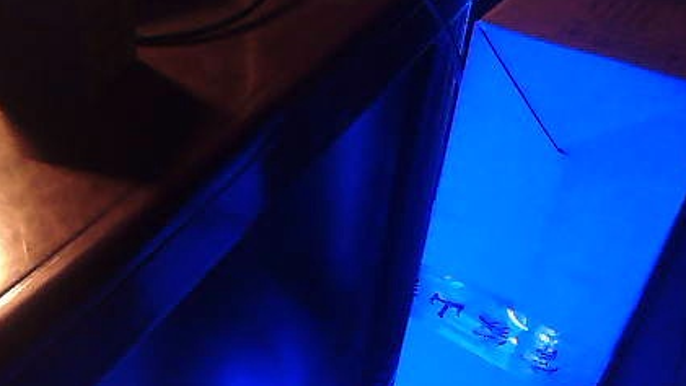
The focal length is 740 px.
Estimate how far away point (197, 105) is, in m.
0.360
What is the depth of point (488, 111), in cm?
38.2
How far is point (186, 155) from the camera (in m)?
0.327
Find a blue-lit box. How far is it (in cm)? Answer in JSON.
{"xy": [592, 106], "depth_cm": 34.8}
